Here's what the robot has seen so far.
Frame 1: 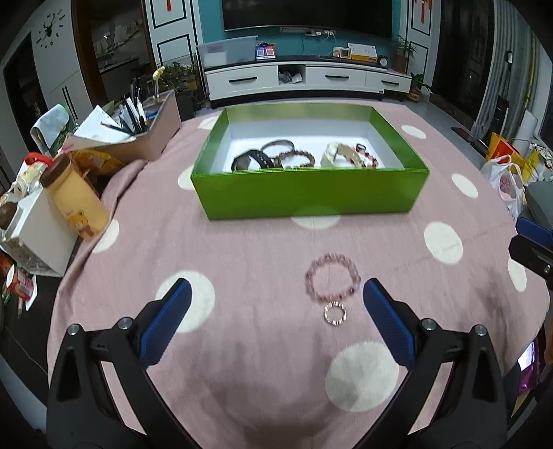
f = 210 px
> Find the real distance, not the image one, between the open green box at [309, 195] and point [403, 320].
About 177 millimeters.
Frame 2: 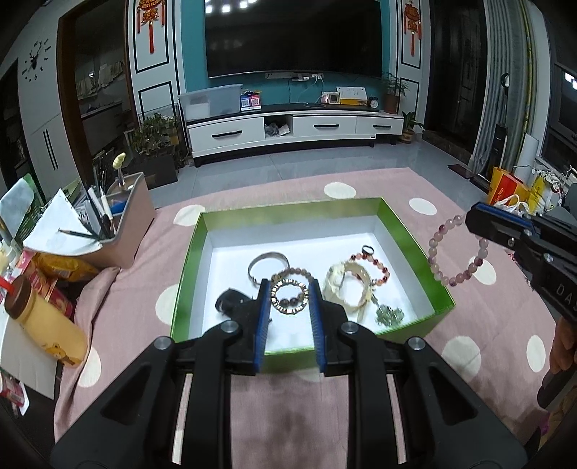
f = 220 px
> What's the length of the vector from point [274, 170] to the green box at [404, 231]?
1405 millimeters or so.
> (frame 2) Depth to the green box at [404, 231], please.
It's roughly 265 millimeters from the lens.
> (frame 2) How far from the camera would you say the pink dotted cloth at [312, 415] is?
The pink dotted cloth at [312, 415] sits about 160 millimeters away.
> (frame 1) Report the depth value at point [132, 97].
Approximately 348 millimeters.
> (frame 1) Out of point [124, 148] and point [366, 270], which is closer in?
Going with point [366, 270].
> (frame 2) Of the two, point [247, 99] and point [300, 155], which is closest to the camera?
Point [247, 99] is closer to the camera.
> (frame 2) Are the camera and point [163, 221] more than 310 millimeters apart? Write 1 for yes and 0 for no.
1
